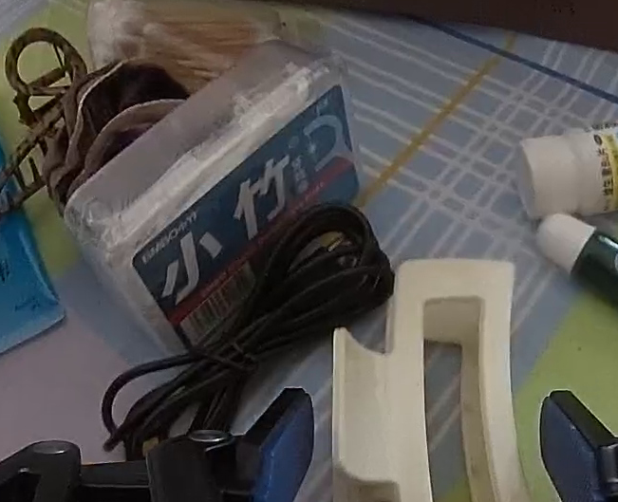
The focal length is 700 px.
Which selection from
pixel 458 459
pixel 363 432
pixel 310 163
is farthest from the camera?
pixel 310 163

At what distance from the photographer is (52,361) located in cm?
22.2

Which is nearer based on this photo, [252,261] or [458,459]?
[458,459]

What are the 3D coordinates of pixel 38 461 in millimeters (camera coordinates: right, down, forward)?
(-38, 29, 90)

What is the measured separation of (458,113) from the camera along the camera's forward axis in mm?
249

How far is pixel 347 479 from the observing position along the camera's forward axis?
14.1 cm

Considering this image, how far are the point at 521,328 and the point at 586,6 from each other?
0.12m

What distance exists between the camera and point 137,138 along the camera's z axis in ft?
0.64

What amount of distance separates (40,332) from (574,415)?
0.18m

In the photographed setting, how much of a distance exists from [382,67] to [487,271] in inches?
5.25

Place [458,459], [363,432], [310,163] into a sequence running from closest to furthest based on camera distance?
[363,432] < [458,459] < [310,163]

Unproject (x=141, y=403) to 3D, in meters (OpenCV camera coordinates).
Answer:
(-0.048, 0.042, 0.193)

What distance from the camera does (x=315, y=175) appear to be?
207mm

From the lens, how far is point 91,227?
17.4cm

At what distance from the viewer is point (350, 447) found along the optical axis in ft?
0.46

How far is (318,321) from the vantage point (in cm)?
20.1

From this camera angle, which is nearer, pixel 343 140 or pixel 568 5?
pixel 343 140

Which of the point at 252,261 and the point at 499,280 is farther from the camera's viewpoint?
the point at 252,261

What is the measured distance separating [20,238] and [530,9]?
0.677 feet

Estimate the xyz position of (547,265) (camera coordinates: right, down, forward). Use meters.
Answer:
(0.072, 0.005, 0.208)

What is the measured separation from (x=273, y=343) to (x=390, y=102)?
108 millimetres

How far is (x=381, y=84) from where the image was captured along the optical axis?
26.4 cm

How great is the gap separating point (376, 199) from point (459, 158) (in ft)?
0.11
